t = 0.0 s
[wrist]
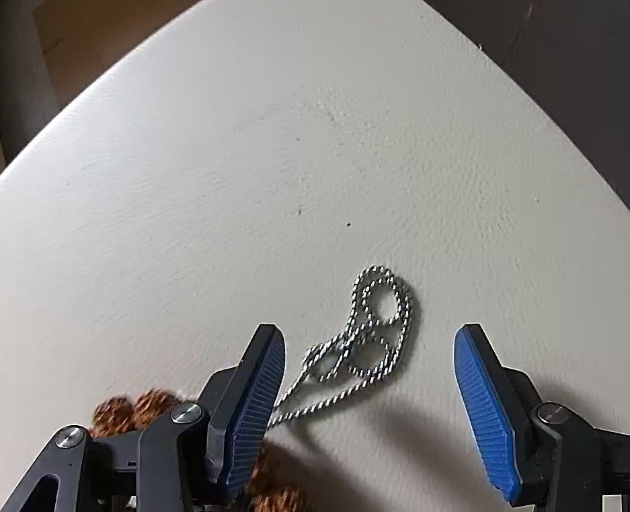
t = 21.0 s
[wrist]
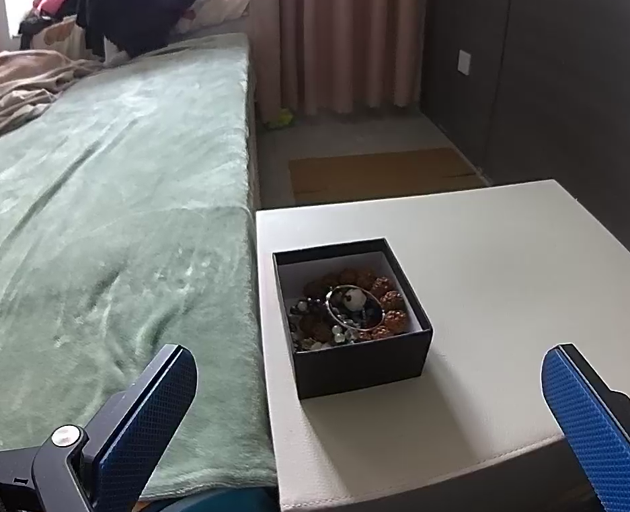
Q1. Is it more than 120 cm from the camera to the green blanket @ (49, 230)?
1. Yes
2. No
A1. 2

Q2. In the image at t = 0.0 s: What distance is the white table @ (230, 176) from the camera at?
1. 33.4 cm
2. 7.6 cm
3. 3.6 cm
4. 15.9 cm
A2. 4

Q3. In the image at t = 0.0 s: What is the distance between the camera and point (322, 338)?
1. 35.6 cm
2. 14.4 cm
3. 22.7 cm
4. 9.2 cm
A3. 2

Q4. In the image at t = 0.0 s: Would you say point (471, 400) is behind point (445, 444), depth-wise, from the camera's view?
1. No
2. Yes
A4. 1

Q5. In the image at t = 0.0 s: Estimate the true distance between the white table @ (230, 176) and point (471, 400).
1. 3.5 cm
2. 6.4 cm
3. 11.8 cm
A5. 3

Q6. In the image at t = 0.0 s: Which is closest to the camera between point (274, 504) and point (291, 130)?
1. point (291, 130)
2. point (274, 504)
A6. 2

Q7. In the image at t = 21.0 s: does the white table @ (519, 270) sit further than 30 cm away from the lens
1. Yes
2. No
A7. 1

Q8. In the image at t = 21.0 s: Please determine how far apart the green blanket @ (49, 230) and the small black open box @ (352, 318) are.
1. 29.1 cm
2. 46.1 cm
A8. 2

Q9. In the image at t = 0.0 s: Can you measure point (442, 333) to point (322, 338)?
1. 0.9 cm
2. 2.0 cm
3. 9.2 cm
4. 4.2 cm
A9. 4

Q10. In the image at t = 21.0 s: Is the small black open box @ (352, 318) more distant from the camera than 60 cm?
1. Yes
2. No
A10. 2

